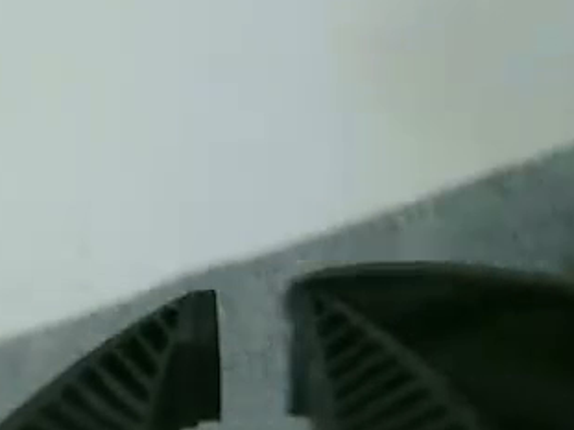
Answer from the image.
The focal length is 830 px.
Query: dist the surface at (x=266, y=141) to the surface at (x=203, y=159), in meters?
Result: 0.027
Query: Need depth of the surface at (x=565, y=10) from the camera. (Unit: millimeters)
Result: 303
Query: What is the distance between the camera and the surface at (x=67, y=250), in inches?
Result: 14.6
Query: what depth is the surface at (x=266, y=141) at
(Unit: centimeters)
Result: 33.7
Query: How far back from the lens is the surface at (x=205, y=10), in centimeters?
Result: 29.0
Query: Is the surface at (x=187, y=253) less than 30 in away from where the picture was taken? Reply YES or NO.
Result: YES
